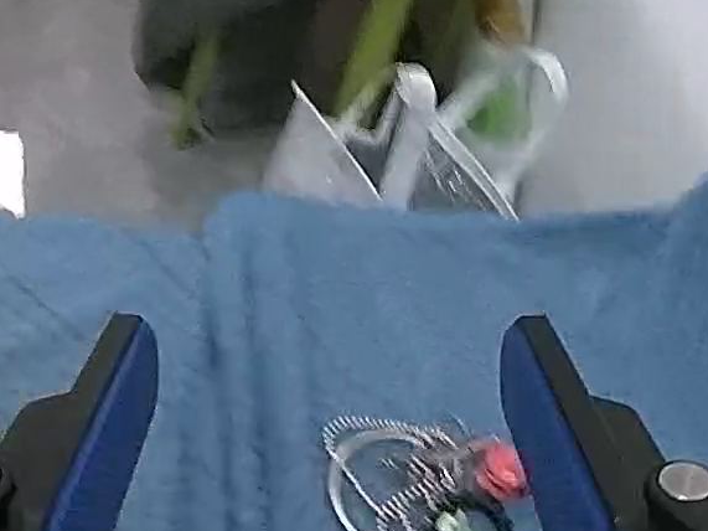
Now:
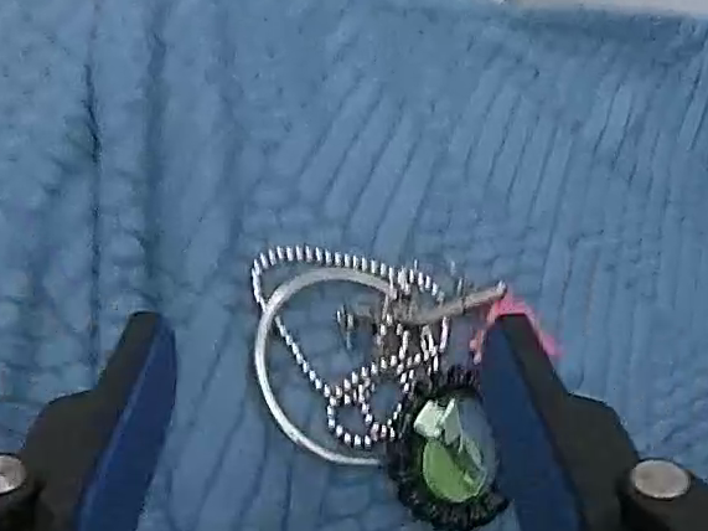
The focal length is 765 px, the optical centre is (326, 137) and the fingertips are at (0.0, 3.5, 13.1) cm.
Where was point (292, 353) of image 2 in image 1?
[354, 485]
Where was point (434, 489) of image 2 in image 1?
out of view
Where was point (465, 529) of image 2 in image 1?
out of view
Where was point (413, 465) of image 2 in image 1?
out of view
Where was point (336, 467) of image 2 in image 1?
out of view
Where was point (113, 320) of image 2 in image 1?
[240, 470]
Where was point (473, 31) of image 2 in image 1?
[476, 246]
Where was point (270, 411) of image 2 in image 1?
[341, 523]
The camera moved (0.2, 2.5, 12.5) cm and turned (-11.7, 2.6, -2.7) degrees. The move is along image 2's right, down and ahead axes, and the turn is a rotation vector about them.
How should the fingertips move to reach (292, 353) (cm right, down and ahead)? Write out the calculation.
In image 1: (354, 485)
Lens distortion: too large to triangulate
Estimated depth ≈ 22.9 cm
Right of the camera ≈ -1.0 cm
Down from the camera ≈ 6.7 cm
Offset = (right, down, depth) - fingertips = (-1.0, 6.7, 22.9) - (0.0, 3.5, 13.1) = (-1.0, 3.2, 9.8) cm
Would closing now pinch that exact spot? no
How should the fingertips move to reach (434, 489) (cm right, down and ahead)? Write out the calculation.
In image 1: out of view, so can't triangulate
Estimated depth ≈ 21.1 cm
Right of the camera ≈ 3.2 cm
Down from the camera ≈ 10.6 cm
Offset = (right, down, depth) - fingertips = (3.2, 10.6, 21.1) - (0.0, 3.5, 13.1) = (3.2, 7.1, 8.0) cm
Would closing now pinch that exact spot? no
